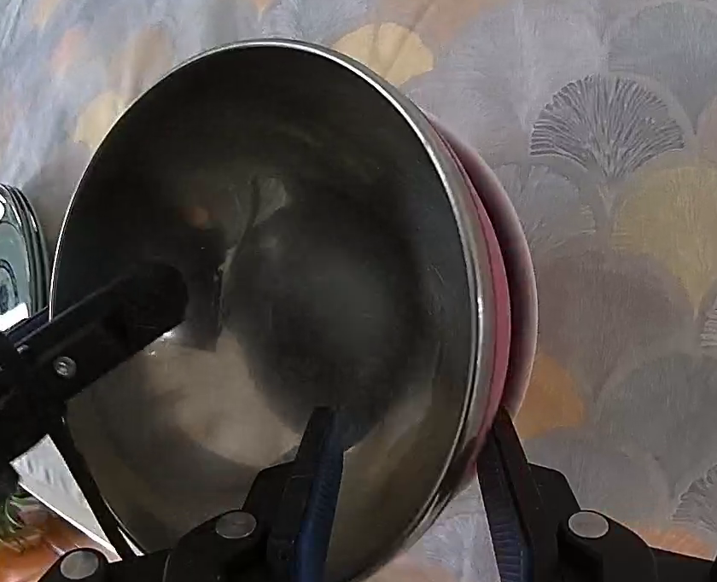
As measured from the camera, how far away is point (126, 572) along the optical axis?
0.229 feet

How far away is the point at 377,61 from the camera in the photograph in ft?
0.69

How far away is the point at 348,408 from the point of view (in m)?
0.14

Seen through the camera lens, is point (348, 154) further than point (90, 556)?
Yes

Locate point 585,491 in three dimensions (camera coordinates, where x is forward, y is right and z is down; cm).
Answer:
(17.0, 8.2, 7.4)

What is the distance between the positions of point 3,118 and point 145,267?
0.39 meters

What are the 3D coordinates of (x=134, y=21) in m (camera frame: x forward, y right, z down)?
(0.289, -0.149, -0.174)

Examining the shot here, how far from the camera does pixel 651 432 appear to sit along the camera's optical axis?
159mm

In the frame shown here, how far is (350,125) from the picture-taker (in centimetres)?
12.2

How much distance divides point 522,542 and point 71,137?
1.177 ft

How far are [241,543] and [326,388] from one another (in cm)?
7.7

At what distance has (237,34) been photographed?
0.25m

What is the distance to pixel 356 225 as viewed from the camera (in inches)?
5.45

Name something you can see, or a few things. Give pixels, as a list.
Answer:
- pink bowl (502, 285)

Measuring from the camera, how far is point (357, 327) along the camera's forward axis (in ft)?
0.47

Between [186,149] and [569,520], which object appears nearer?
[569,520]

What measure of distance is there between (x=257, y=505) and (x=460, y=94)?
0.17 m
